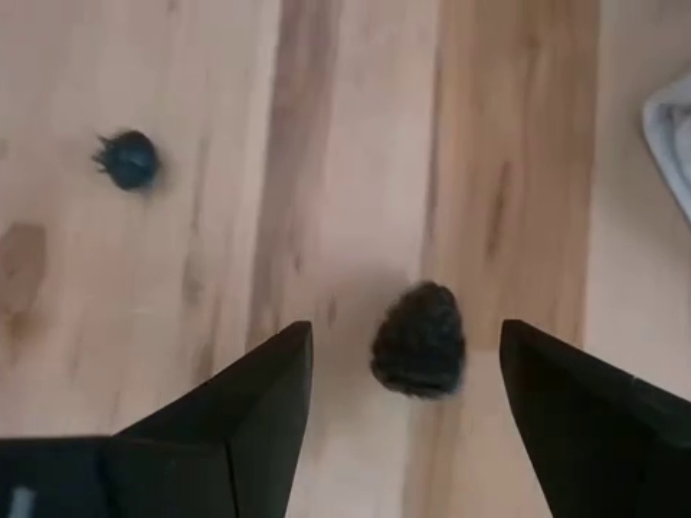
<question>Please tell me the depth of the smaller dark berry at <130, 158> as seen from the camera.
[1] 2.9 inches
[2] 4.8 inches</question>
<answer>[2] 4.8 inches</answer>
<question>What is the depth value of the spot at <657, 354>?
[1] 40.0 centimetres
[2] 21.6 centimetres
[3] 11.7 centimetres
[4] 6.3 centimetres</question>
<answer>[3] 11.7 centimetres</answer>
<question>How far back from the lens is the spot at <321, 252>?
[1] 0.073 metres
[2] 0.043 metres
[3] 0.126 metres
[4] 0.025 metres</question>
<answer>[3] 0.126 metres</answer>
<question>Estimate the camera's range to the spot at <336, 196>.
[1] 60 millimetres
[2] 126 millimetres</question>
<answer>[2] 126 millimetres</answer>
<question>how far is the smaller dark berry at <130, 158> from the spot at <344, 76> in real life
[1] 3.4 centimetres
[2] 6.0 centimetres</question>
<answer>[2] 6.0 centimetres</answer>
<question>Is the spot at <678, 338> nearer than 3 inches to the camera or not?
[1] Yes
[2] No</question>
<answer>[2] No</answer>
